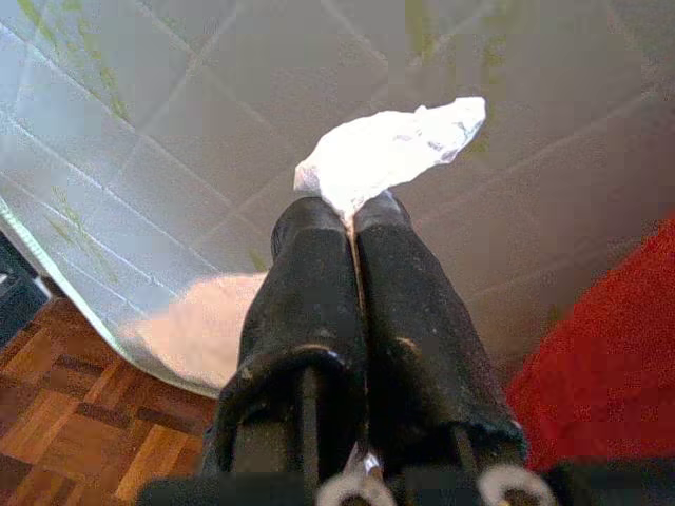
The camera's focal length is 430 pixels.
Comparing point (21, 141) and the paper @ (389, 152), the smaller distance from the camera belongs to the paper @ (389, 152).
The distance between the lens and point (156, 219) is forty-five centimetres.
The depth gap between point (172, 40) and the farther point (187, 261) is nineteen centimetres.
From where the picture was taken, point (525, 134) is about twenty-seven centimetres away.
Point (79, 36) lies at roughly thirty-two centimetres from the camera.
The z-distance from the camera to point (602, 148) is twenty-six centimetres.
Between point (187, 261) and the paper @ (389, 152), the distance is forty-four centimetres.
